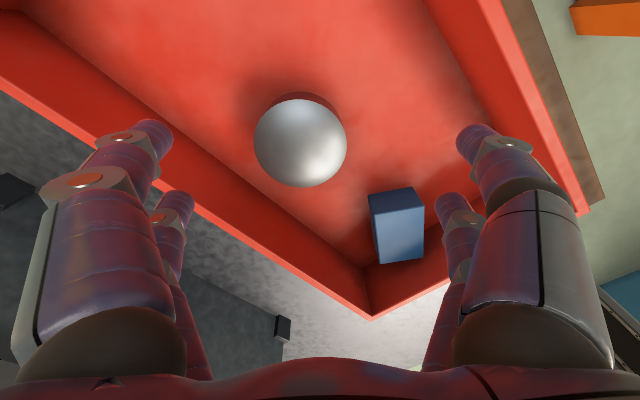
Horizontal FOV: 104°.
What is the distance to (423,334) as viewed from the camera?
2.123m

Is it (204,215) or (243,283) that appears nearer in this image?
(204,215)

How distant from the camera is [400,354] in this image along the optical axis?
2.314 meters

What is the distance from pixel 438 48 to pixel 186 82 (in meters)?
0.252

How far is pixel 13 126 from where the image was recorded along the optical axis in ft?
3.539

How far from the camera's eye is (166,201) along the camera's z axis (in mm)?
147

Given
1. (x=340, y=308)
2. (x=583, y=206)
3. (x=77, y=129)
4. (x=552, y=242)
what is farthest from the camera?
(x=340, y=308)

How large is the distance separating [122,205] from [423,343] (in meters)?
2.660

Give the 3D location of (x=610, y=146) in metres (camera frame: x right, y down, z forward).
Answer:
(1.447, -0.266, 1.257)

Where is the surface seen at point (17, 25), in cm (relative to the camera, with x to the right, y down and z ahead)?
(-25.0, -14.4, 20.9)

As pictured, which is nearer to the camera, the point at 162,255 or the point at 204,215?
the point at 162,255

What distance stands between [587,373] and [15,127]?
5.688ft

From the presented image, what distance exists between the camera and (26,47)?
0.203 meters

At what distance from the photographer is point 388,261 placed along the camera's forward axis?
1.136 ft

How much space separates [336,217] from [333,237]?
38 millimetres

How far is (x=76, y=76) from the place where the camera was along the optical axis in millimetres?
222

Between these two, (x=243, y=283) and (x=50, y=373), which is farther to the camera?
(x=243, y=283)

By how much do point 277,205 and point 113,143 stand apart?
0.243 m

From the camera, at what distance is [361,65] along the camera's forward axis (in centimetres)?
25.1

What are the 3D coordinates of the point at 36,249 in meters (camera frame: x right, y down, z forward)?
(-0.062, 0.011, 0.056)

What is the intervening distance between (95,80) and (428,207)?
39.8 centimetres

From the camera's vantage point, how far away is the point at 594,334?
0.041m

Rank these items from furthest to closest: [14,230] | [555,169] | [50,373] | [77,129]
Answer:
[14,230]
[555,169]
[77,129]
[50,373]
